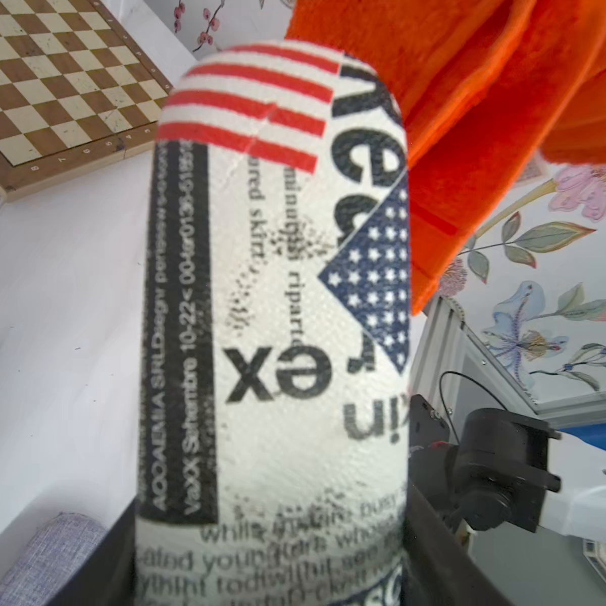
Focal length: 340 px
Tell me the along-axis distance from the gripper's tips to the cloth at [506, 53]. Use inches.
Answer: around 2.4 inches
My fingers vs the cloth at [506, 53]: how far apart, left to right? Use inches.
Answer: right by 2.7 inches
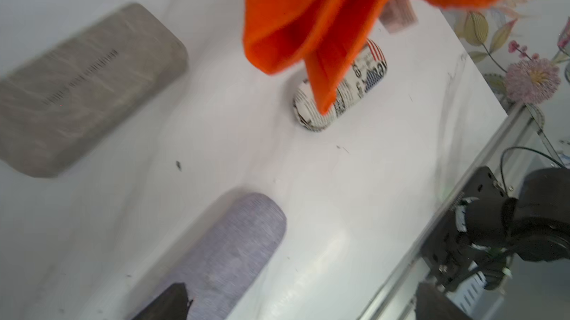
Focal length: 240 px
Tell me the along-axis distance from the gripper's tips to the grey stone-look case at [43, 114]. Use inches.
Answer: around 4.7 inches
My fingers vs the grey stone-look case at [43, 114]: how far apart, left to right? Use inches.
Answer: left by 8.0 inches
